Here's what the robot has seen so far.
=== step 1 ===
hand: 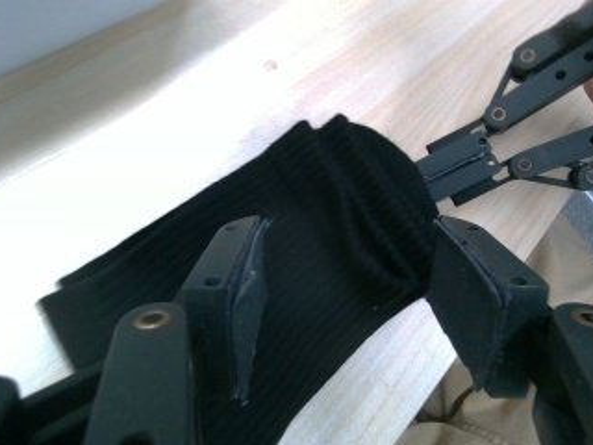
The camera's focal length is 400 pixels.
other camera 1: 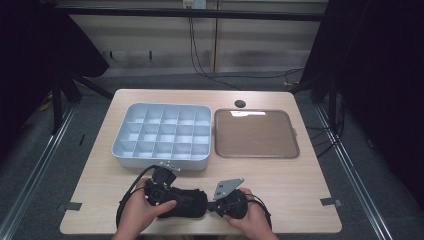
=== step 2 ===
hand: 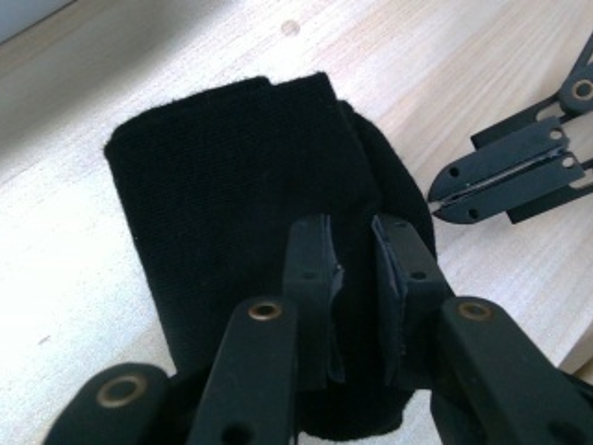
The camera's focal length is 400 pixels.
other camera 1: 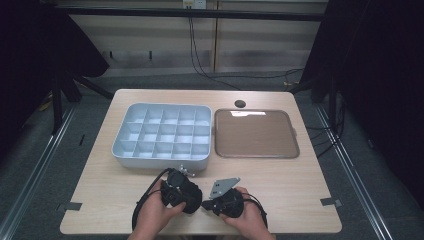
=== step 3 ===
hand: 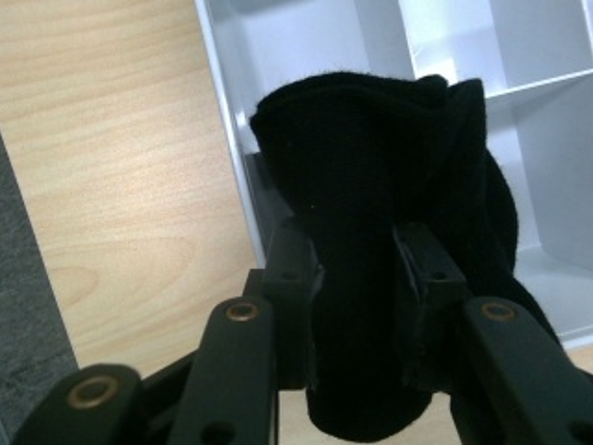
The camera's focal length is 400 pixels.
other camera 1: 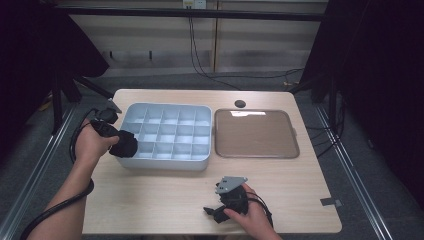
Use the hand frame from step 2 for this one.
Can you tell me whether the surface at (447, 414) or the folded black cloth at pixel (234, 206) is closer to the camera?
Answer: surface at (447, 414)
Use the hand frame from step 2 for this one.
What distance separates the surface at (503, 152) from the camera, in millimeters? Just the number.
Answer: 113
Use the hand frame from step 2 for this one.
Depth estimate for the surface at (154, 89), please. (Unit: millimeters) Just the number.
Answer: 126
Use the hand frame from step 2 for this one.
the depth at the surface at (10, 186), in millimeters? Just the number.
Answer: 116
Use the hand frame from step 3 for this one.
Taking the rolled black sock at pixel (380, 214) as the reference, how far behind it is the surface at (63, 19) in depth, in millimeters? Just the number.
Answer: 93
